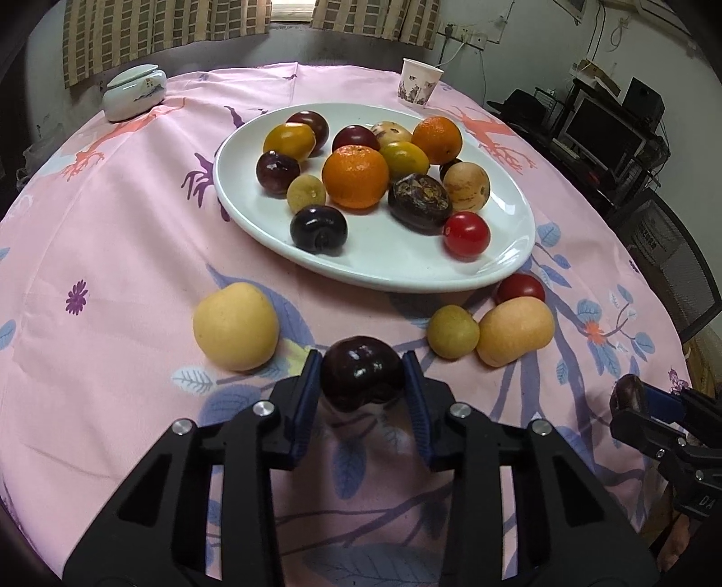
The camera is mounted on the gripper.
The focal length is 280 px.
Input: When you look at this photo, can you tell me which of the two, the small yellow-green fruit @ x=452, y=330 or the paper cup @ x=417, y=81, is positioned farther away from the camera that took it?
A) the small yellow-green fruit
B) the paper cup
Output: B)
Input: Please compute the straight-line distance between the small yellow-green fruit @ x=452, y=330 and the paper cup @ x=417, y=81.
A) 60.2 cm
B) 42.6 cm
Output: B)
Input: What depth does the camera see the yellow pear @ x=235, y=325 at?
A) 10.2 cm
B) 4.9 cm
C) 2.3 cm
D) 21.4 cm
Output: A)
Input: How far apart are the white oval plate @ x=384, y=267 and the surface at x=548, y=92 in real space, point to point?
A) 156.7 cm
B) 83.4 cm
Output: A)
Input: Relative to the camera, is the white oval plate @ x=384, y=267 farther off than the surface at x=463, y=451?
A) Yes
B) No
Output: A)
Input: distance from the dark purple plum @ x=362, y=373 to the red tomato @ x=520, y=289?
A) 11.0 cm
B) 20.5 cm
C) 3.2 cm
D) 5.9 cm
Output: A)
